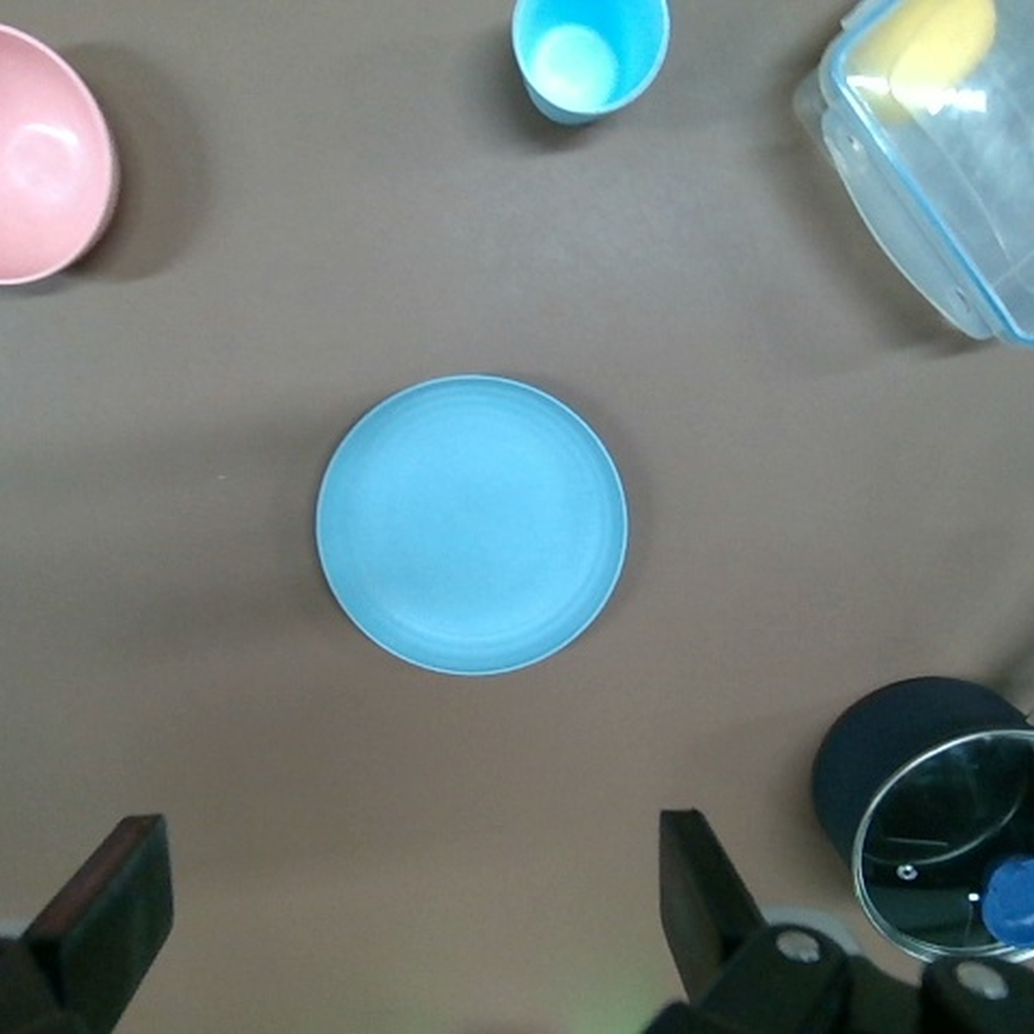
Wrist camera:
Prompt: will need to grip the blue plate seen at [470, 526], how wide is it
[mm] Tell me briefly.
Response: Edge to edge, the blue plate seen at [470, 526] spans 203 mm.

Prompt: Guess how far the blue plate seen at [470, 526] is from the lens. [mm] Tell me briefly.
Response: From the lens, the blue plate seen at [470, 526] is about 560 mm away.

